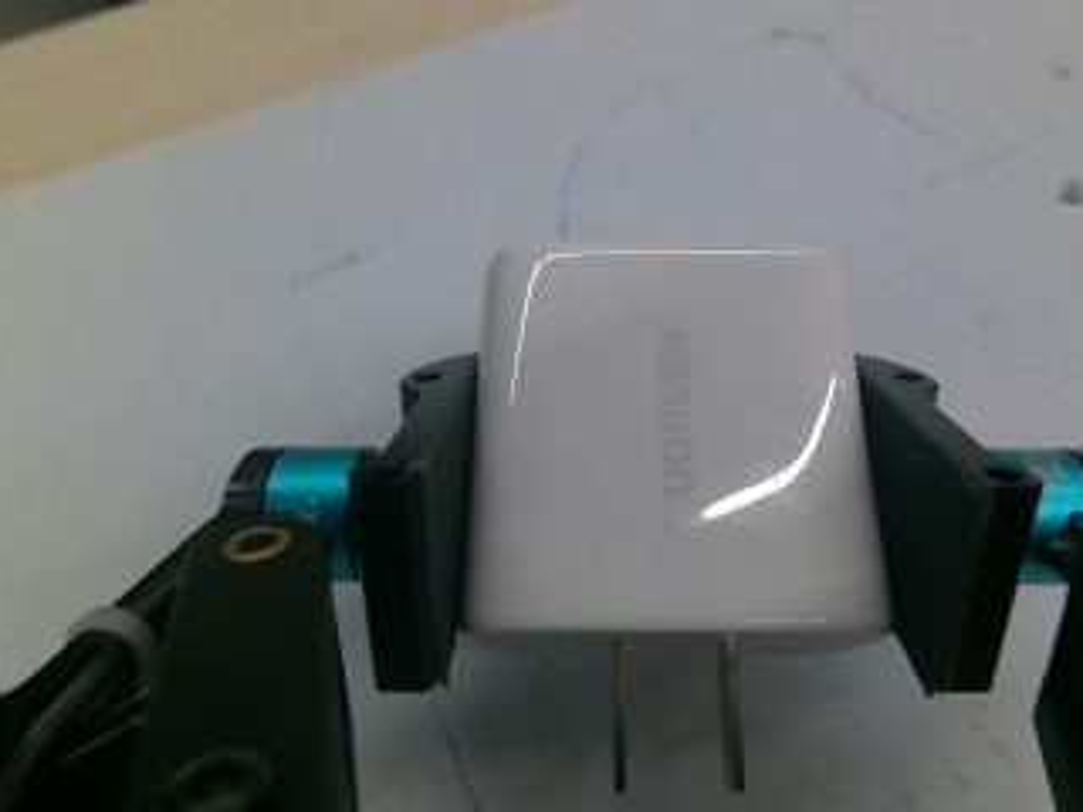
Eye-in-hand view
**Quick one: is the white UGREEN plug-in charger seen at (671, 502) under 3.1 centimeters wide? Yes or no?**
no

